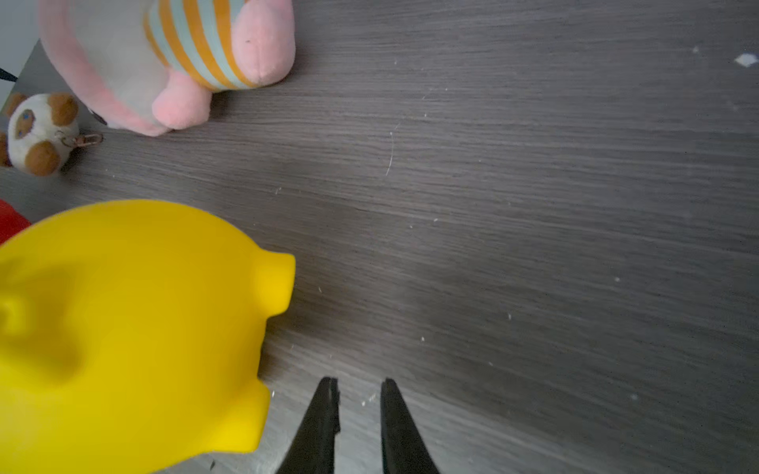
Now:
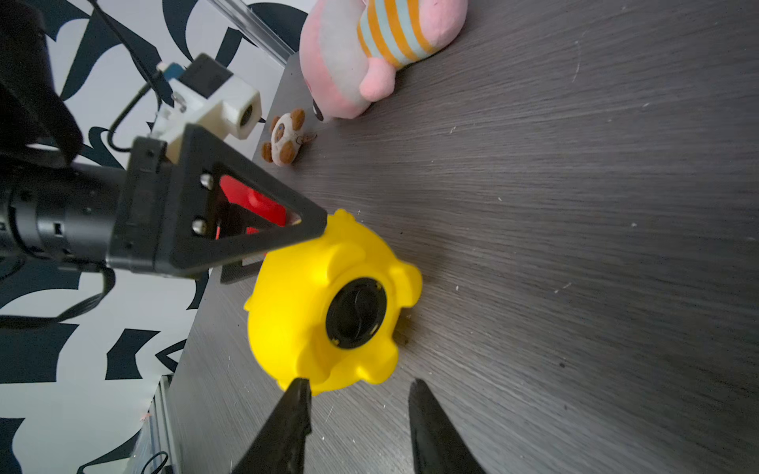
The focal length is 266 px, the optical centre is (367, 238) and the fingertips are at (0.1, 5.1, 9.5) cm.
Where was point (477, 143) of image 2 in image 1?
[301, 216]
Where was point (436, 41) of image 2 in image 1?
[256, 80]
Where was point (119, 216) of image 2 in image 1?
out of view
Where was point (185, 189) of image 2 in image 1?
out of view
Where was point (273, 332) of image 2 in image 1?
out of view
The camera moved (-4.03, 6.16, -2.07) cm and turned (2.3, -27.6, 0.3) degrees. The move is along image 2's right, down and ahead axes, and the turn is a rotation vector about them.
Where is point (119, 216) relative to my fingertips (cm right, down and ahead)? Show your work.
In image 1: out of view, so can't triangulate
Depth ~ 11.6 cm
Right of the camera = (x - centre x) * depth / focal length = (119 - 367) * 11.6 / 266 = -10.8 cm
Down from the camera = (y - centre y) * depth / focal length = (216 - 238) * 11.6 / 266 = -1.0 cm
Offset = (right, down, depth) - fingertips = (-10.8, -1.0, 11.6) - (0.1, 5.1, 9.5) = (-10.9, -6.1, 2.1) cm
Would the fingertips close on that exact spot? no
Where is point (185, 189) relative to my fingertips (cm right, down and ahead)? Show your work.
In image 1: out of view, so can't triangulate
Depth ~ 11.7 cm
Right of the camera ~ -8.0 cm
Down from the camera ~ -2.0 cm
Offset = (right, down, depth) - fingertips = (-8.0, -2.0, 11.7) - (0.1, 5.1, 9.5) = (-8.1, -7.1, 2.2) cm
Would the fingertips close on that exact spot? no
